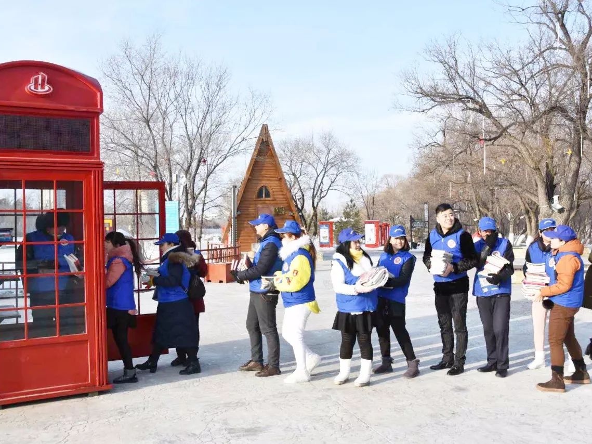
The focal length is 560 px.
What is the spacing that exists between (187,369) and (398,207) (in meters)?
55.9

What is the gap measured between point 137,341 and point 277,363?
1.71 m

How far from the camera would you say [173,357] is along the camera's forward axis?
724cm

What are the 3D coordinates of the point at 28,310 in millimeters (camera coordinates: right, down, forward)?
(-2468, 814, 5128)

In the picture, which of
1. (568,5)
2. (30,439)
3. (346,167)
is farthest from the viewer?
(346,167)

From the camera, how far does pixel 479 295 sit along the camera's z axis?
20.0 feet

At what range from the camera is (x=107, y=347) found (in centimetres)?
622

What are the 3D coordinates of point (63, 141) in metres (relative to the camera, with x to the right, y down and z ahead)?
(-2.19, -0.76, 5.22)

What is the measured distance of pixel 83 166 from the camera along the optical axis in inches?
206

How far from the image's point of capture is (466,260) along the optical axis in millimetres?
5944

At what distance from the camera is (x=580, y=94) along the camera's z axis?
57.1ft

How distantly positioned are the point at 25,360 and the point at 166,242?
1844mm

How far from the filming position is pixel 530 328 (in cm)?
876

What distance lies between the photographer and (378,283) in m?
5.44

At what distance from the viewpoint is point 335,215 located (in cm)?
7891

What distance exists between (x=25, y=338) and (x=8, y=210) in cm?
119

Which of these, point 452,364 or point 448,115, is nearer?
point 452,364

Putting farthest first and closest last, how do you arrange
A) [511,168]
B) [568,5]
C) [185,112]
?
[511,168] > [185,112] > [568,5]

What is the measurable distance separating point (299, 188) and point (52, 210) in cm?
4345

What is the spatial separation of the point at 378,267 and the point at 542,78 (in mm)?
15418

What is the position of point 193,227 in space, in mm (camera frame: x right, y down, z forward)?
(-4641, 247, 25146)

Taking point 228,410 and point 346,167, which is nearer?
point 228,410

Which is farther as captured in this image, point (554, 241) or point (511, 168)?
point (511, 168)
